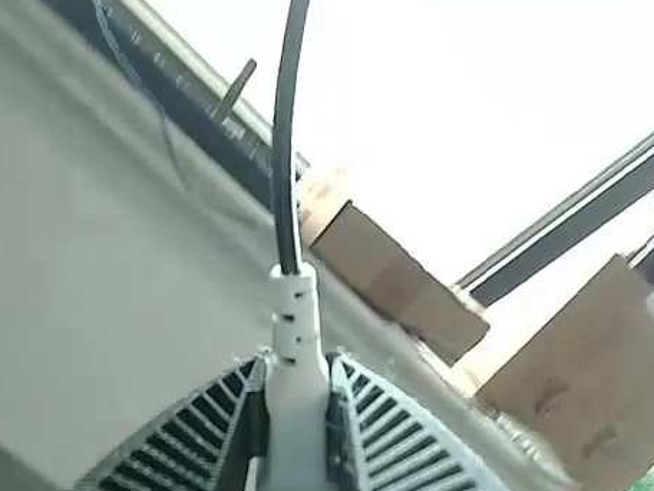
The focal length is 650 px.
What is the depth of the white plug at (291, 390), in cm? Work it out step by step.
Real size ≈ 1.2 cm
Edges: (264, 390), (329, 390)
Apparent size = 329 - 264 = 65 px
Depth = focal length × real size / apparent size = 650 × 1.2 / 65 = 12.0 cm
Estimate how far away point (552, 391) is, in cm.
71.4
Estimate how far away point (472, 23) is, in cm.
98.6
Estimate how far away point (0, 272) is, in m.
0.61
